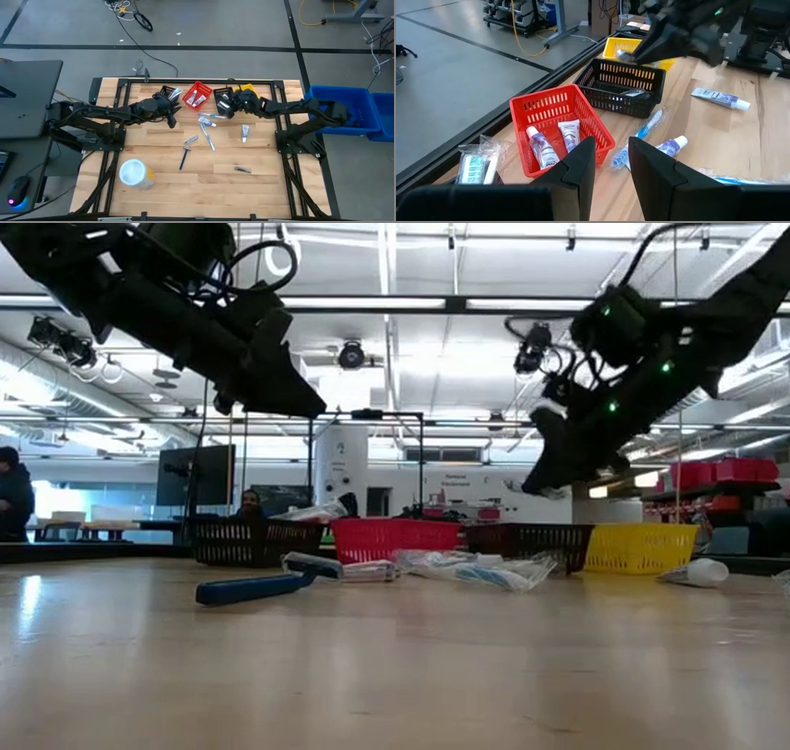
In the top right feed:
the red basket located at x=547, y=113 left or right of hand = Left
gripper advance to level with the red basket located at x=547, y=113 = 9.1 inches
